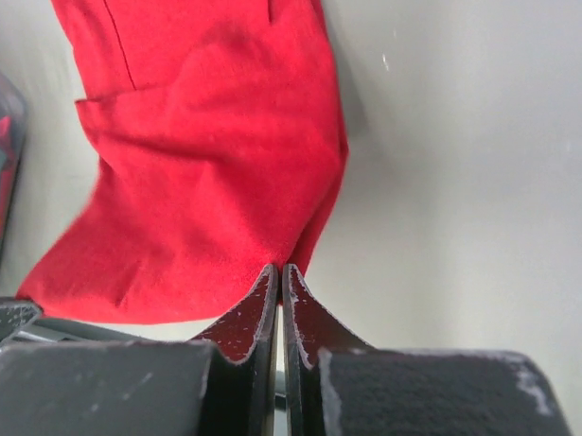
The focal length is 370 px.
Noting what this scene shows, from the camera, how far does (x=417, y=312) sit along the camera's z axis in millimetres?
254

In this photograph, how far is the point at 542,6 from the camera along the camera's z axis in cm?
18.7

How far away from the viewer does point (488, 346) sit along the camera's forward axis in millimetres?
237

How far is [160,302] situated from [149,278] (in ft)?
0.062

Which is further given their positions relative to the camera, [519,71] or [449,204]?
[449,204]

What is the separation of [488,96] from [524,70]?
0.020 metres

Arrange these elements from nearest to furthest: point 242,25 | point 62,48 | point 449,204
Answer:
point 449,204 < point 242,25 < point 62,48

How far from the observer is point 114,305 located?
246 mm

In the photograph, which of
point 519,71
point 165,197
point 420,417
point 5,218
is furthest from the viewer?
point 5,218

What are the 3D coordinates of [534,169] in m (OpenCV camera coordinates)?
(0.135, -0.027, 0.204)

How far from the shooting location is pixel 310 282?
0.289 m

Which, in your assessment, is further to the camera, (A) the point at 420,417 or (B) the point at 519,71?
(B) the point at 519,71

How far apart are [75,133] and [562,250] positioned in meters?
0.434

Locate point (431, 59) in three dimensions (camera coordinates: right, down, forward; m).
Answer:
(0.082, -0.093, 0.216)

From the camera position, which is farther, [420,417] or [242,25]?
[242,25]

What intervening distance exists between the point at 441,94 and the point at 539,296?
133mm

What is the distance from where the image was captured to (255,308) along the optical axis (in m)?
0.096

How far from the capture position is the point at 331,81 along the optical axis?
9.29 inches

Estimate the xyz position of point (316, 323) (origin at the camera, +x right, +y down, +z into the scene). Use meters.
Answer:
(0.006, 0.025, 0.087)

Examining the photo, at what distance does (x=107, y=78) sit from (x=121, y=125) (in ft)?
0.157

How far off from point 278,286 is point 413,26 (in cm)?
18.3

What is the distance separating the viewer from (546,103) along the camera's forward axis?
0.195 m

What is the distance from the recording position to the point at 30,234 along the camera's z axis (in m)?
0.476
